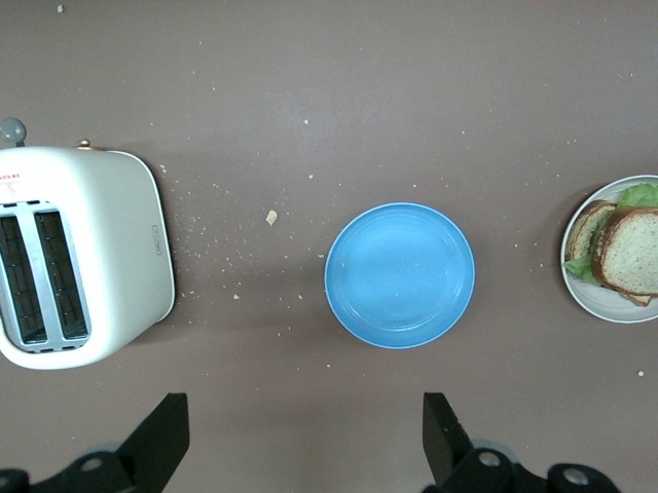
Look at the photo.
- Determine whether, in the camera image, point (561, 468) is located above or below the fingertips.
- Below
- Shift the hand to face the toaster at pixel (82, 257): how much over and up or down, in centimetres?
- Left: 22.9 cm / up: 3.7 cm
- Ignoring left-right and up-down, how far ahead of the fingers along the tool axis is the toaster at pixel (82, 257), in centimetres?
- 21.8 cm
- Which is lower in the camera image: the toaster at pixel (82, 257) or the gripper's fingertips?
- The gripper's fingertips
